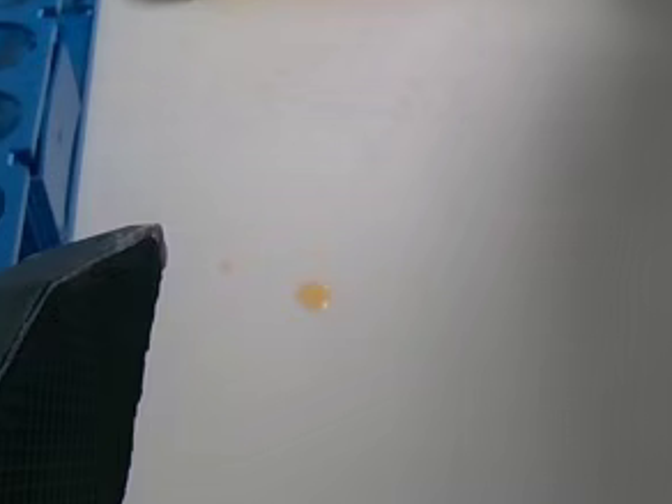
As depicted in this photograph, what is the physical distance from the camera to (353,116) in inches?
12.21

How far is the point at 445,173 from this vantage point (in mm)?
288

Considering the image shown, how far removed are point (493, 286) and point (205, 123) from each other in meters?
0.117

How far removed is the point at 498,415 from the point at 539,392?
0.013 metres

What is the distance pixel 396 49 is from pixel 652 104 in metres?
0.096

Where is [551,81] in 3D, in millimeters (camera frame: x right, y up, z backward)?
(79, 62, -323)

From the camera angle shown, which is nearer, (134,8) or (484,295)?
(484,295)

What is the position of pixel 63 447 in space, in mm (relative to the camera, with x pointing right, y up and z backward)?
(-22, -16, -76)

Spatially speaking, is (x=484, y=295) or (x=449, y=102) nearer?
(x=484, y=295)

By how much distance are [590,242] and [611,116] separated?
0.216ft

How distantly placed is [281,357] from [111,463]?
0.502 feet

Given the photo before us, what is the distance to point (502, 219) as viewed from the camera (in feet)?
0.894

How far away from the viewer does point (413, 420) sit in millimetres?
224

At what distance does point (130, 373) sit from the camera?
0.297 ft

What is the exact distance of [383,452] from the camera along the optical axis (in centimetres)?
21.8

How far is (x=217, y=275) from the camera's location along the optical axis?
25.9 centimetres

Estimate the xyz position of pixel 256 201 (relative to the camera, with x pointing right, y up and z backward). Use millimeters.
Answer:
(-24, 16, -281)

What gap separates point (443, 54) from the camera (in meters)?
0.337

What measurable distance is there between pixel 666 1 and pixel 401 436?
0.241m

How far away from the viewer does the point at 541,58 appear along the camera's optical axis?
1.096 feet
